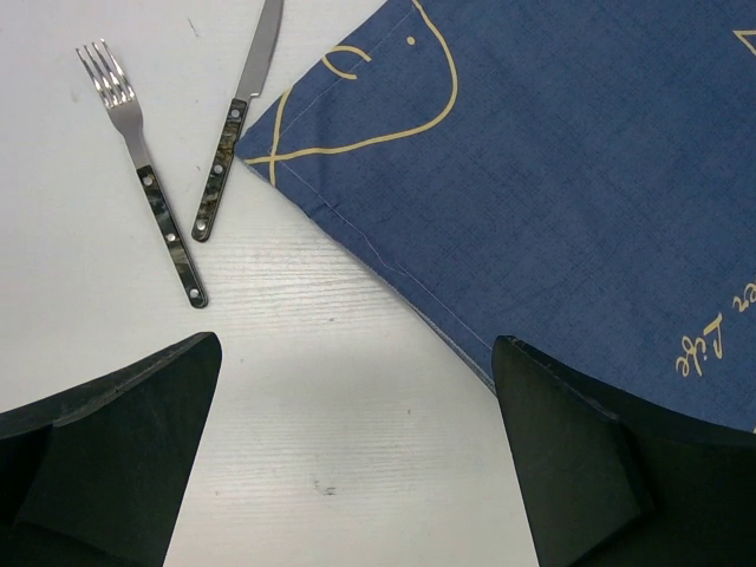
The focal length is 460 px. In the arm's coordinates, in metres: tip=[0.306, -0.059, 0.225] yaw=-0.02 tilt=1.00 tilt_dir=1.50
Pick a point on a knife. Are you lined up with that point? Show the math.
Knife: at (266, 34)
Spot straight below the gripper: (344, 343)
Offset right in the image ~ -0.066 m
Offset up in the image ~ 0.246 m
Image right, in the arm's axes = (cos(yaw), sin(yaw)) = (cos(-0.02), sin(-0.02)) = (1.000, -0.020)
Image up, in the arm's axes = (-sin(yaw), cos(yaw)) = (0.020, 1.000)
Move = offset right * image right + offset up * image up = -0.066 * (1.000, -0.020) + 0.246 * (0.020, 1.000) = (-0.061, 0.247) m
New position = tip + move = (0.306, -0.059) + (-0.061, 0.247) = (0.245, 0.188) m
Distance to move = sqrt((-0.061)**2 + 0.247**2) = 0.254 m
Lined up (within 0.02 m)? 0.254 >= 0.02, so no
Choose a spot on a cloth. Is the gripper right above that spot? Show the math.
Cloth: at (536, 164)
Spot straight below the gripper: (344, 343)
Offset right in the image ~ 0.152 m
Offset up in the image ~ 0.143 m
Image right, in the arm's axes = (cos(yaw), sin(yaw)) = (cos(-0.02), sin(-0.02)) = (1.000, -0.020)
Image up, in the arm's axes = (-sin(yaw), cos(yaw)) = (0.020, 1.000)
Move = offset right * image right + offset up * image up = 0.152 * (1.000, -0.020) + 0.143 * (0.020, 1.000) = (0.155, 0.140) m
New position = tip + move = (0.306, -0.059) + (0.155, 0.140) = (0.461, 0.081) m
Distance to move = sqrt(0.155**2 + 0.140**2) = 0.209 m
Lined up (within 0.02 m)? 0.209 >= 0.02, so no
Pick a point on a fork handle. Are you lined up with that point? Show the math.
Fork handle: at (150, 183)
Spot straight below the gripper: (344, 343)
Offset right in the image ~ -0.148 m
Offset up in the image ~ 0.119 m
Image right, in the arm's axes = (cos(yaw), sin(yaw)) = (cos(-0.02), sin(-0.02)) = (1.000, -0.020)
Image up, in the arm's axes = (-sin(yaw), cos(yaw)) = (0.020, 1.000)
Move = offset right * image right + offset up * image up = -0.148 * (1.000, -0.020) + 0.119 * (0.020, 1.000) = (-0.146, 0.122) m
New position = tip + move = (0.306, -0.059) + (-0.146, 0.122) = (0.160, 0.063) m
Distance to move = sqrt((-0.146)**2 + 0.122**2) = 0.190 m
Lined up (within 0.02 m)? 0.190 >= 0.02, so no
